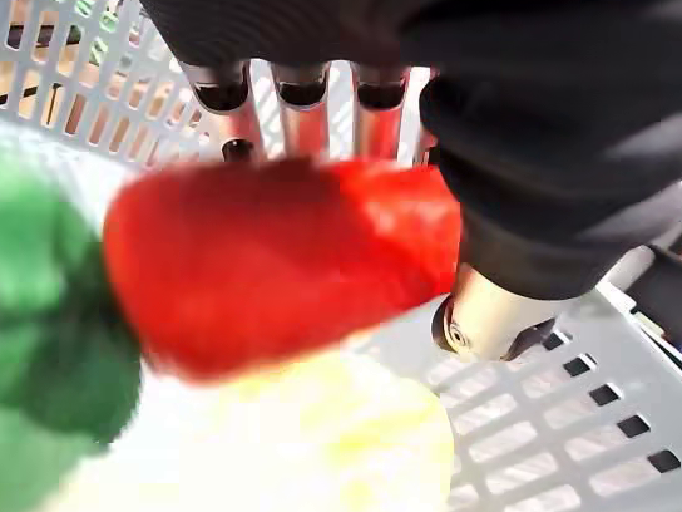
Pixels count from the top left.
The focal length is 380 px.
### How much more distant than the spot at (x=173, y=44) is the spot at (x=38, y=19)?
Around 131 mm, I think.

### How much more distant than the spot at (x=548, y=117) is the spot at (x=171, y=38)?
Around 39 mm, I think.

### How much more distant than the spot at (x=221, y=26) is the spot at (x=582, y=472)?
Around 97 mm, I think.

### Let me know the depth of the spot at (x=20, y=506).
Roughly 130 mm from the viewpoint.

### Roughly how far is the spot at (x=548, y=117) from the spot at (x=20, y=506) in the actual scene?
194 mm or so.

